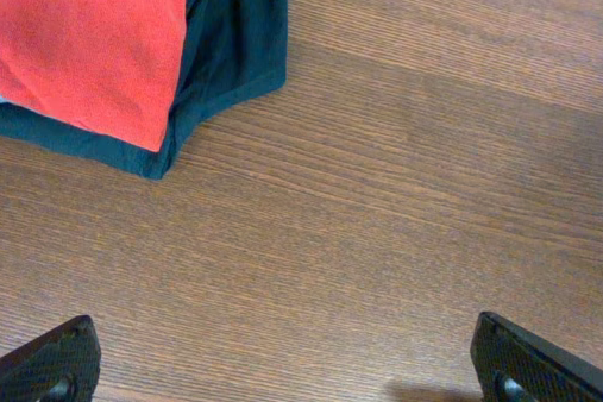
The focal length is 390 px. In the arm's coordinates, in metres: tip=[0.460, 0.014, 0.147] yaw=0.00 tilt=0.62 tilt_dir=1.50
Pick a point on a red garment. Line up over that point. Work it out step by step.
Red garment: pixel (69, 46)
Where the gripper would land: (275, 288)
Error right in the image ≈ -0.089 m
Error up in the image ≈ 0.105 m
Image right, in the arm's axes = (cos(yaw), sin(yaw)) = (cos(0.00), sin(0.00)) = (1.000, 0.000)
Image up, in the arm's axes = (-sin(yaw), cos(yaw)) = (0.000, 1.000)
Move = error right × image right + error up × image up = -0.089 × (1.000, 0.000) + 0.105 × (0.000, 1.000) = (-0.089, 0.105) m
Goal = tip + move = (0.460, 0.014) + (-0.089, 0.105) = (0.371, 0.119) m
Distance to move = √((-0.089)² + 0.105²) = 0.138 m
Lined up before moving (within 0.02 m)? 0.138 ≥ 0.02, so no
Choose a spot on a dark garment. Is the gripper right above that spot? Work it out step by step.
Dark garment: pixel (236, 37)
Where the gripper would land: (275, 288)
Error right in the image ≈ -0.028 m
Error up in the image ≈ 0.162 m
Image right, in the arm's axes = (cos(yaw), sin(yaw)) = (cos(0.00), sin(0.00)) = (1.000, 0.000)
Image up, in the arm's axes = (-sin(yaw), cos(yaw)) = (0.000, 1.000)
Move = error right × image right + error up × image up = -0.028 × (1.000, 0.000) + 0.162 × (0.000, 1.000) = (-0.028, 0.162) m
Goal = tip + move = (0.460, 0.014) + (-0.028, 0.162) = (0.432, 0.176) m
Distance to move = √((-0.028)² + 0.162²) = 0.164 m
Lined up (within 0.02 m)? 0.164 ≥ 0.02, so no
